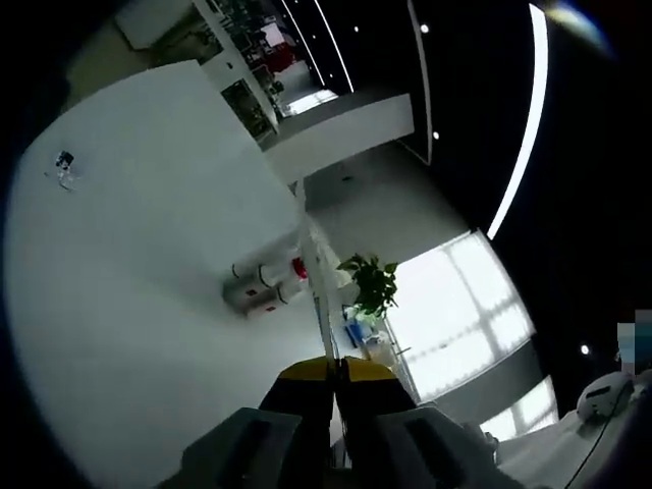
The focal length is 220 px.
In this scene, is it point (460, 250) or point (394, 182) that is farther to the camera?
point (394, 182)

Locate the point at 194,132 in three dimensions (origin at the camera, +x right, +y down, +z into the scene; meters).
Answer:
(-0.324, -0.284, 0.352)

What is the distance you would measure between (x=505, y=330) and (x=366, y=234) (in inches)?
90.32

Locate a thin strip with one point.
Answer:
(318, 295)

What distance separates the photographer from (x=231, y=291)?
29.3 centimetres

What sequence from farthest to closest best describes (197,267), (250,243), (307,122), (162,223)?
(307,122) > (250,243) > (197,267) > (162,223)

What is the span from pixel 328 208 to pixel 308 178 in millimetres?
800

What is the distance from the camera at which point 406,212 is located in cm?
289.2

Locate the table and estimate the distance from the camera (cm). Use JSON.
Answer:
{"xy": [153, 306], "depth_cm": 16.2}

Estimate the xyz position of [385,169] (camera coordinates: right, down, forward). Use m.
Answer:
(0.822, -1.439, 3.273)

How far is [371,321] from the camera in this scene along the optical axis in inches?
48.52

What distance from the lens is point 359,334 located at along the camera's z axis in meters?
0.972

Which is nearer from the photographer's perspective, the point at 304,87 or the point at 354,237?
the point at 354,237

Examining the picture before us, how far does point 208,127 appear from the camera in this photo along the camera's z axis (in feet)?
1.405

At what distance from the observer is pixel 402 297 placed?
8.256 feet

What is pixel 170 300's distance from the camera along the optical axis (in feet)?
0.627

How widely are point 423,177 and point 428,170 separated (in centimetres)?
19.9

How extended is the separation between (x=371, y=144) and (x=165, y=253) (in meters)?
2.991

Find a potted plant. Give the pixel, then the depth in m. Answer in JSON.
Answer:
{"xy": [372, 285], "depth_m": 1.190}

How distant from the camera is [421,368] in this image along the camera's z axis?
2.107 metres
